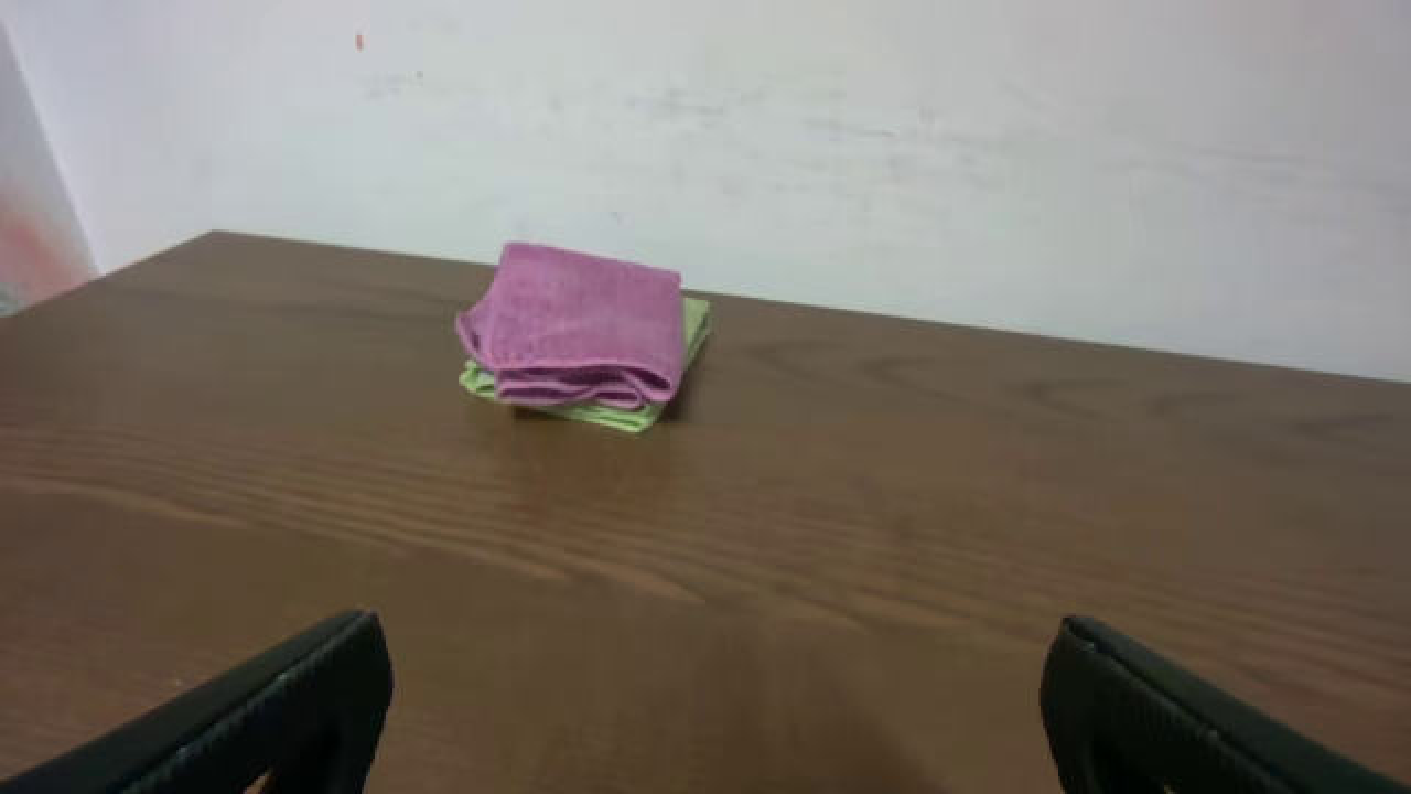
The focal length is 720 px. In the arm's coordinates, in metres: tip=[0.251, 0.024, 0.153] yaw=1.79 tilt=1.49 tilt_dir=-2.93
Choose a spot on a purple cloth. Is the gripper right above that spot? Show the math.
Purple cloth: at (576, 334)
Going straight down, the gripper lands: below the image
Error right in the image ≈ -0.070 m
Error up in the image ≈ 0.314 m
Image right, in the arm's axes = (cos(yaw), sin(yaw)) = (cos(1.79), sin(1.79)) = (-0.217, 0.976)
Image up, in the arm's axes = (-sin(yaw), cos(yaw)) = (-0.976, -0.217)
Move = error right · image right + error up · image up = -0.070 · (-0.217, 0.976) + 0.314 · (-0.976, -0.217) = (-0.291, -0.136) m
Target = tip + move = (0.251, 0.024) + (-0.291, -0.136) = (-0.040, -0.112) m
Length of the move = √((-0.291)² + (-0.136)²) = 0.321 m
Lined up (within 0.02 m)? 0.321 ≥ 0.02, so no
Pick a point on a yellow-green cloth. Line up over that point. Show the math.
Yellow-green cloth: at (629, 420)
Going straight down, the gripper lands: below the image
Error right in the image ≈ -0.037 m
Error up in the image ≈ 0.304 m
Image right, in the arm's axes = (cos(yaw), sin(yaw)) = (cos(1.79), sin(1.79)) = (-0.217, 0.976)
Image up, in the arm's axes = (-sin(yaw), cos(yaw)) = (-0.976, -0.217)
Move = error right · image right + error up · image up = -0.037 · (-0.217, 0.976) + 0.304 · (-0.976, -0.217) = (-0.289, -0.102) m
Target = tip + move = (0.251, 0.024) + (-0.289, -0.102) = (-0.038, -0.078) m
Length of the move = √((-0.289)² + (-0.102)²) = 0.306 m
Lined up before moving (within 0.02 m)? 0.306 ≥ 0.02, so no
